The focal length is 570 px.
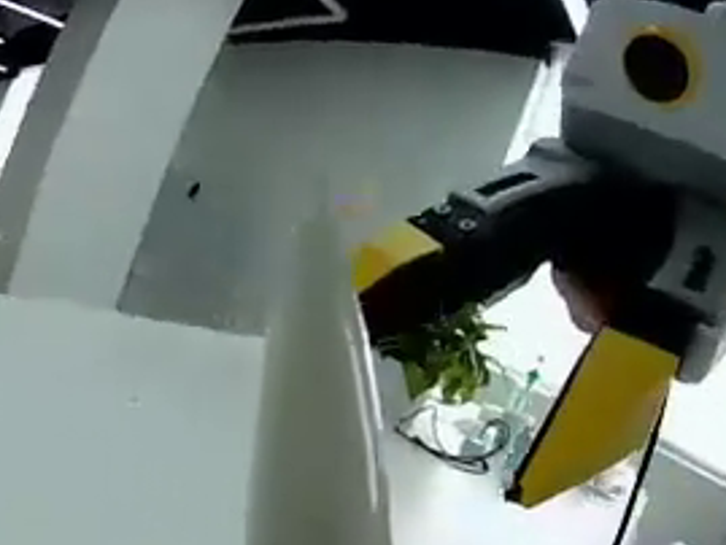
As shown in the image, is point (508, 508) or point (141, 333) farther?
point (141, 333)

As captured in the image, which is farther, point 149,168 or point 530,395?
point 149,168

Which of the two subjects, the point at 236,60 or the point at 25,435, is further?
the point at 236,60

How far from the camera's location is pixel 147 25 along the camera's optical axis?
2.649 metres

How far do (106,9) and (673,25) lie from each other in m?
3.057

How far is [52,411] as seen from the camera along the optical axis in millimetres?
562

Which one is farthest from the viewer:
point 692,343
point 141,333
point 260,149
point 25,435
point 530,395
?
point 260,149

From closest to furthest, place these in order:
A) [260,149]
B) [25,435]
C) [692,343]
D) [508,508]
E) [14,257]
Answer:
1. [692,343]
2. [25,435]
3. [508,508]
4. [14,257]
5. [260,149]

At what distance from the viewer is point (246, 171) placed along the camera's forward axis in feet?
11.696

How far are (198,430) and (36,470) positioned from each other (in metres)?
0.281

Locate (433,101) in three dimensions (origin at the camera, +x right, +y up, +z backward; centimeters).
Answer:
(39.8, 98.5, -313.0)

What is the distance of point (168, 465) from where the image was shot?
1.794 ft

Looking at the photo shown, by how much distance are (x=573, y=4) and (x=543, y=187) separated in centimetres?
257.5

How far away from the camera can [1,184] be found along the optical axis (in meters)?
2.708

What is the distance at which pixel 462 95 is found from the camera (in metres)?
3.052

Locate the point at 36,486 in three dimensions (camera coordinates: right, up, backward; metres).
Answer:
(-0.274, -0.166, -0.395)

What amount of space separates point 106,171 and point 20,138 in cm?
60.0

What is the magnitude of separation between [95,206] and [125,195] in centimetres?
18.1

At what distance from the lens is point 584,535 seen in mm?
873

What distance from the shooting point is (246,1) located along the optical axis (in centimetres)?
358.8

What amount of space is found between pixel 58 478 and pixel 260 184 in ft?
10.409

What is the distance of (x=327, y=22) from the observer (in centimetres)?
350.2

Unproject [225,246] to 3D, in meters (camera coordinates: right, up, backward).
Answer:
(-0.845, 0.177, -3.497)
